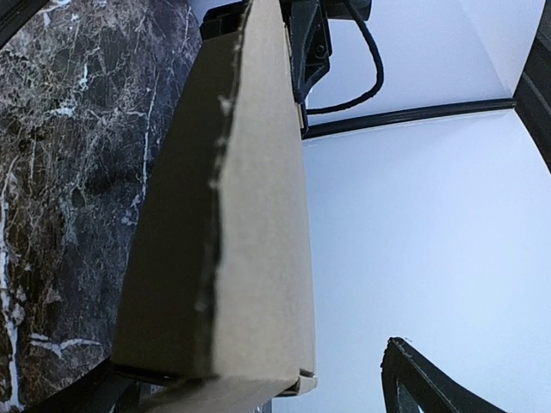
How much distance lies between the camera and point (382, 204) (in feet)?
2.55

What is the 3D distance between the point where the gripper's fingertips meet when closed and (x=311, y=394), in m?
0.66

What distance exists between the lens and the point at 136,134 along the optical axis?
0.31 m

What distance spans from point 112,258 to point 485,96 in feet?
3.73

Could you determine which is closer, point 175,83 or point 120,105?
point 120,105

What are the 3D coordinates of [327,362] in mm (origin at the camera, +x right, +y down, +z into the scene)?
(145, 374, 633)

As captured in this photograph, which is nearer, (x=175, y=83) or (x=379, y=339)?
(x=175, y=83)

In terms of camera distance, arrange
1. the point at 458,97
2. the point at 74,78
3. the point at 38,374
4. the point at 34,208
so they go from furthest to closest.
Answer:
the point at 458,97 → the point at 74,78 → the point at 34,208 → the point at 38,374

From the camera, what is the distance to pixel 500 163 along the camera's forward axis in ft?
2.34

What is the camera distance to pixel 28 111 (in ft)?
0.55

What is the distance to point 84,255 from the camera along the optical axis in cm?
21.3

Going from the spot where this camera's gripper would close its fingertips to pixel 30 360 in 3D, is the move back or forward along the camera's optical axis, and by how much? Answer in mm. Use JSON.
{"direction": "forward", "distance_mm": 44}

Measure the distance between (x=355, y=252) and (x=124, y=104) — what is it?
638 mm

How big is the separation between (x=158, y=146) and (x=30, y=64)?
201 millimetres

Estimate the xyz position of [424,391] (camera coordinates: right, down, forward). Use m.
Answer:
(0.043, 0.050, 0.062)

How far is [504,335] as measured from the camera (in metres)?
0.52

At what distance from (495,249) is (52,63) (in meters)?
0.94

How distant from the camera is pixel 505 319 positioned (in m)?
0.54

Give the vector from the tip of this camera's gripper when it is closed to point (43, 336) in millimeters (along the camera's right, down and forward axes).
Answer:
(-160, 41, 61)

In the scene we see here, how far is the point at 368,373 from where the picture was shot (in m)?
0.59

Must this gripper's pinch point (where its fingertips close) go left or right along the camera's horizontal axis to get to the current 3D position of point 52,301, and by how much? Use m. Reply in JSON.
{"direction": "left", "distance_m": 0.160}

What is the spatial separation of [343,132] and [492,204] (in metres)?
0.52

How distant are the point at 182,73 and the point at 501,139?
3.152 ft

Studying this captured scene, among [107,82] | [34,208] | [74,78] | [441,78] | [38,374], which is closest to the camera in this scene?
[38,374]

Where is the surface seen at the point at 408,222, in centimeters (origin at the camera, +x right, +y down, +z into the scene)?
(38.0, 4.1, 73.3)

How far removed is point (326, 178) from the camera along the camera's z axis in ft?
2.83

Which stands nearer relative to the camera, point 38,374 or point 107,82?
point 38,374
